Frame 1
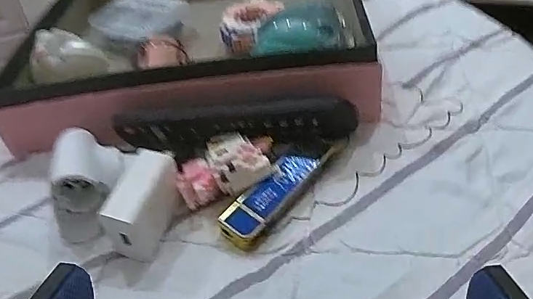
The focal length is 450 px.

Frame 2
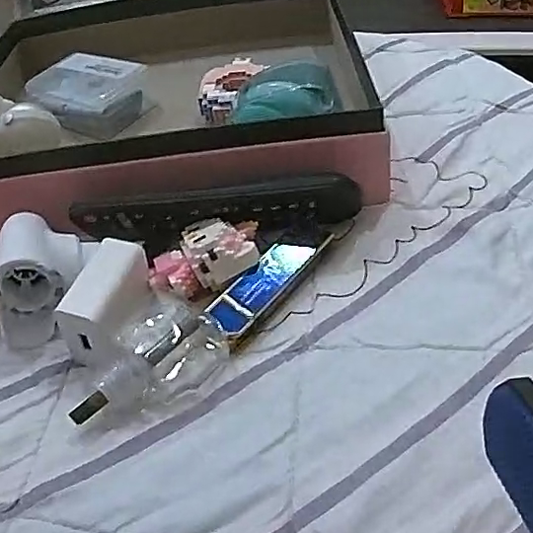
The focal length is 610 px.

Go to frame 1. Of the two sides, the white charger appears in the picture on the left.
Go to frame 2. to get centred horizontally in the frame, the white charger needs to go right.
